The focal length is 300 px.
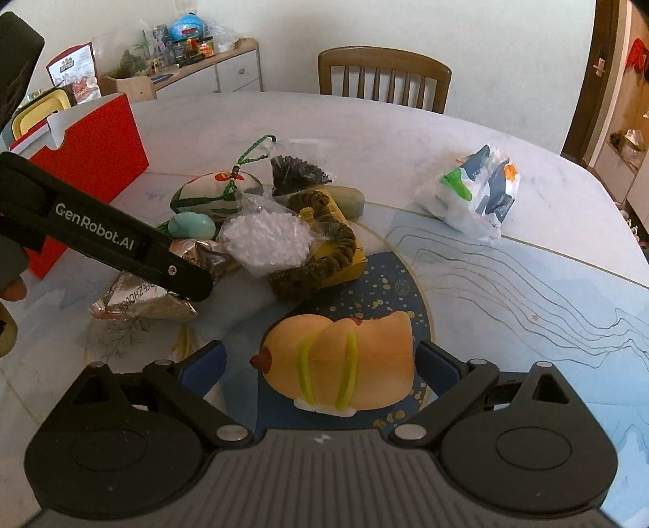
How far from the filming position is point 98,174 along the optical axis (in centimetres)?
26.0

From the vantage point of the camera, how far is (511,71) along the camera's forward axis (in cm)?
71.8

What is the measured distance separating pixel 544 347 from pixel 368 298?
13.1 cm

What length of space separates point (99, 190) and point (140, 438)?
33.1 cm

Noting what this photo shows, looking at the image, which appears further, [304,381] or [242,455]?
[304,381]

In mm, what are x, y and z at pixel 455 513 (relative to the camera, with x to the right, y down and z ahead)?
(21, 38, 33)

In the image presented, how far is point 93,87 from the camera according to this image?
0.499 meters

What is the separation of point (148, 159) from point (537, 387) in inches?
17.82

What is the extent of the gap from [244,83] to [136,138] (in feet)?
2.798

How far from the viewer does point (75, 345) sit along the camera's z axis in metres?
0.172

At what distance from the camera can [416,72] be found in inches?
30.26

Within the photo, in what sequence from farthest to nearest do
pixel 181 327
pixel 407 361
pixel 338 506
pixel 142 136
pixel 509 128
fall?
pixel 509 128 → pixel 142 136 → pixel 181 327 → pixel 407 361 → pixel 338 506

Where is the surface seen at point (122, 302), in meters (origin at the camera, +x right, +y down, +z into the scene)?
(-0.119, 0.017, 0.157)

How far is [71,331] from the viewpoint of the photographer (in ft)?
0.590

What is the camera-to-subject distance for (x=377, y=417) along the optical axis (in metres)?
0.146

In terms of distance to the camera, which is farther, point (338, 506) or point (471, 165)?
point (471, 165)

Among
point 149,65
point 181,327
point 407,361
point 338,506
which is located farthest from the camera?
point 149,65

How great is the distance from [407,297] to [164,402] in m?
0.164

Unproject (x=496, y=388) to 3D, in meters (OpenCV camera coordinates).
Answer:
(0.053, 0.034, 0.076)

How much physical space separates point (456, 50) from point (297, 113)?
2.564 feet

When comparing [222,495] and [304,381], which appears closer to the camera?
[222,495]

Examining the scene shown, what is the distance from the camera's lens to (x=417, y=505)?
0.037 metres

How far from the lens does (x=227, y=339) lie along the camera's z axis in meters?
0.180
